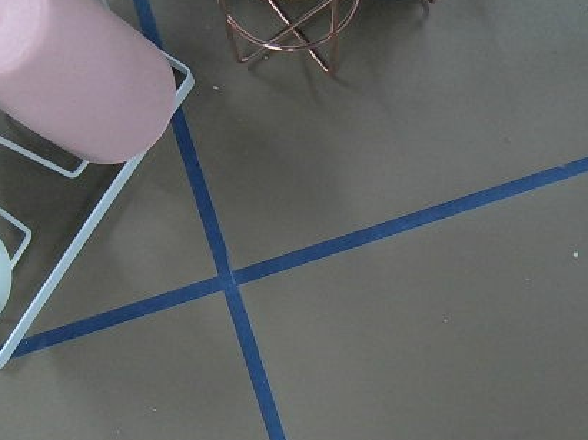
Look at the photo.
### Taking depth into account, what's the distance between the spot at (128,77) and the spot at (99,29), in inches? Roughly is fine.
1

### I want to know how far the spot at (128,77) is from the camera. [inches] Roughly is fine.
13

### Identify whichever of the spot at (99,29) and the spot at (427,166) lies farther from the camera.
spot at (427,166)

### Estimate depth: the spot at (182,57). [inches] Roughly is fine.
18

